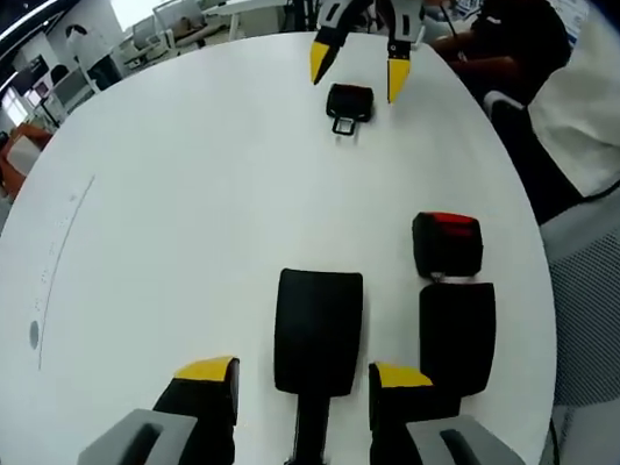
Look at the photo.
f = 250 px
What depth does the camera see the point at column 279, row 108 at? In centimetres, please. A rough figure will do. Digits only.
26
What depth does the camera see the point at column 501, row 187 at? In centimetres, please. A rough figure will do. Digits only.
20
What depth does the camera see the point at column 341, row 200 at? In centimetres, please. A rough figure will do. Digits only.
19
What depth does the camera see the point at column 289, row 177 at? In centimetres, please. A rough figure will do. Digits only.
21
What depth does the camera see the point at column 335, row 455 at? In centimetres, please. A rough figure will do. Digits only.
11
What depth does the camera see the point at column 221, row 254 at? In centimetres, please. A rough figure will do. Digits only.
18
